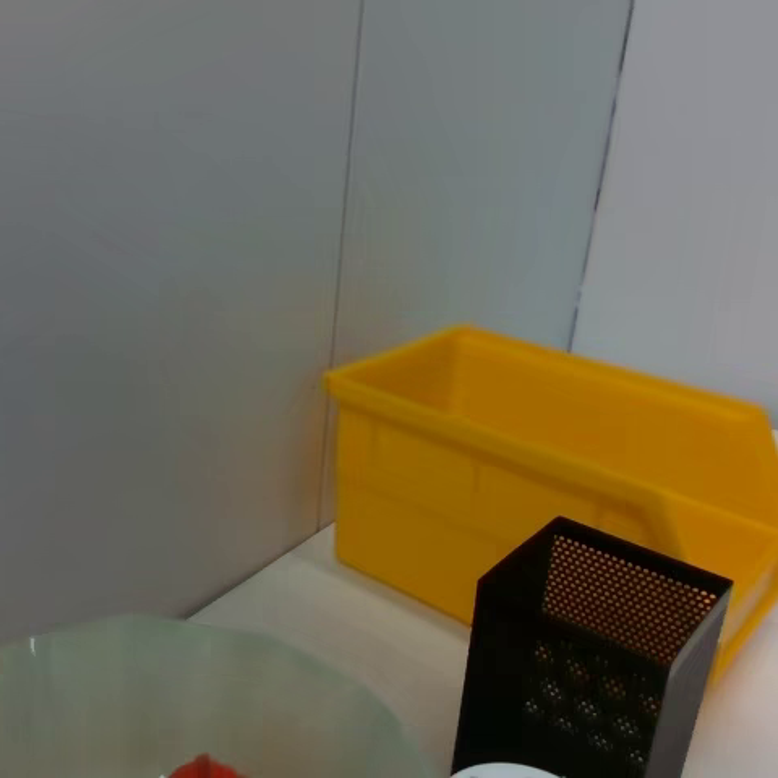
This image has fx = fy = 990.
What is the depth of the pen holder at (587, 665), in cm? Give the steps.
Physical size ≈ 9.1 cm
Edge pixels: (470, 642), (709, 676)
Size in the image = √((709 - 470)² + (676 - 642)²) = 241 px
Distance from the camera = focal length · physical size / size in the image = 990 · 9.1 / 241 = 37.4 cm
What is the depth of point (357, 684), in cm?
39.2
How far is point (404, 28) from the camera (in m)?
0.53
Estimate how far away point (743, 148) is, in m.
0.78
